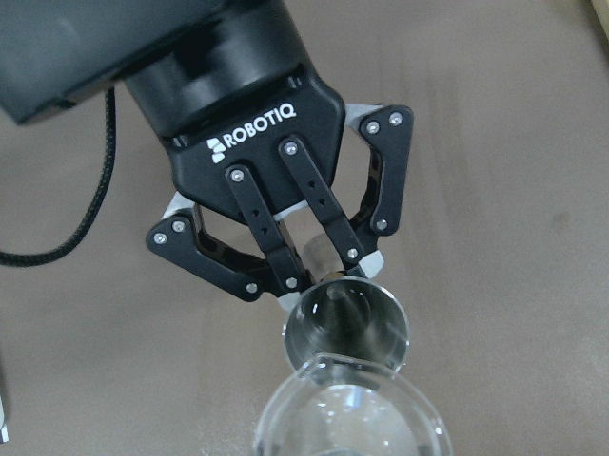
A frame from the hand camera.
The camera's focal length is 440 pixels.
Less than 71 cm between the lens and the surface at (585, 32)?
Yes
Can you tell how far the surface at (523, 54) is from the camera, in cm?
35.9
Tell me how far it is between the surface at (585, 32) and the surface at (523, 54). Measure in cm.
5.2
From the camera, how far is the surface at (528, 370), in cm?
33.4
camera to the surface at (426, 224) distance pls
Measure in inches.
13.9
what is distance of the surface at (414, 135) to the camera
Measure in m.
0.362
